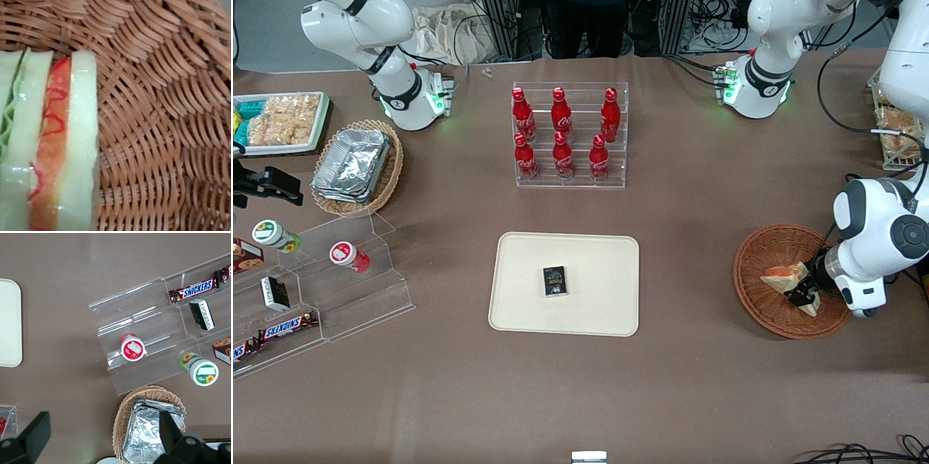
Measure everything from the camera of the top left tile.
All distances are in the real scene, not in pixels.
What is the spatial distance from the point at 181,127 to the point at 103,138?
0.136 ft

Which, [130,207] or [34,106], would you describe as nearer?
[34,106]

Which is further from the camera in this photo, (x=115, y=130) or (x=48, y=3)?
(x=115, y=130)

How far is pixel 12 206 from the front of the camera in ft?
0.424

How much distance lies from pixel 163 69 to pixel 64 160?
76mm

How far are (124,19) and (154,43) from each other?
0.018m

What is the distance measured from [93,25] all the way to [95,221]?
9.6cm

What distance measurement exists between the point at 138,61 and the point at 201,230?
0.325ft

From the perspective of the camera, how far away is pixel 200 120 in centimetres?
19.4

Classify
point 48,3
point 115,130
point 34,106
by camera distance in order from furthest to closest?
1. point 115,130
2. point 48,3
3. point 34,106

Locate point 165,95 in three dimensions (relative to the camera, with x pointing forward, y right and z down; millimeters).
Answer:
(201, 25, -11)

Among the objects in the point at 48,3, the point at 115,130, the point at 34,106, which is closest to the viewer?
the point at 34,106

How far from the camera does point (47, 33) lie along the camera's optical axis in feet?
0.614

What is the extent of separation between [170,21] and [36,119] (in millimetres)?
70

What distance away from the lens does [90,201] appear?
0.453 ft

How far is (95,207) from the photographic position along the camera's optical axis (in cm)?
14.9

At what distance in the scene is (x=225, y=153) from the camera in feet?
0.630

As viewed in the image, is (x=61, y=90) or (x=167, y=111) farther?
(x=167, y=111)

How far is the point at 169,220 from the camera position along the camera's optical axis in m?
0.224

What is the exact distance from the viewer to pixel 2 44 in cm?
18.3

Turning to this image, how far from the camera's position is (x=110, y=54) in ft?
0.645

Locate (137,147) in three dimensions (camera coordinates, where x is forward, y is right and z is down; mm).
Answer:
(206, 11, 18)

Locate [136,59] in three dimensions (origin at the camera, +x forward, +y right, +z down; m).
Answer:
(0.196, 0.010, -0.029)
